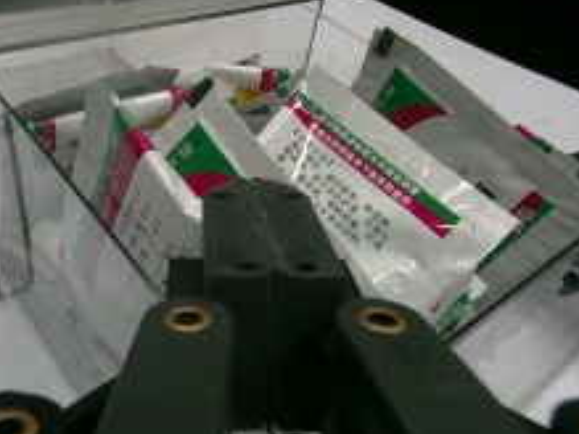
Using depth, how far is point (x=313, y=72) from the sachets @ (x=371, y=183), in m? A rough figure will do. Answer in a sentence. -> The straight-line distance between point (x=313, y=72) and the sachets @ (x=371, y=183) is 0.04 meters.
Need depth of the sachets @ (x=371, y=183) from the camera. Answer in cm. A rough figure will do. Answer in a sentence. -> In this image, the depth of the sachets @ (x=371, y=183) is roughly 16 centimeters.
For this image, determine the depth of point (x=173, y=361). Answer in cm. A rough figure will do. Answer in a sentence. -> From the lens, point (x=173, y=361) is about 6 centimeters away.
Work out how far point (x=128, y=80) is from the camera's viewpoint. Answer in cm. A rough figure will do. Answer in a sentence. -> Point (x=128, y=80) is at a depth of 19 centimeters.
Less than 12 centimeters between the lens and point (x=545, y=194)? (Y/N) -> N.
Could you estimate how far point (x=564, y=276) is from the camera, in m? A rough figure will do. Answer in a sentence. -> From the lens, point (x=564, y=276) is about 0.28 meters away.
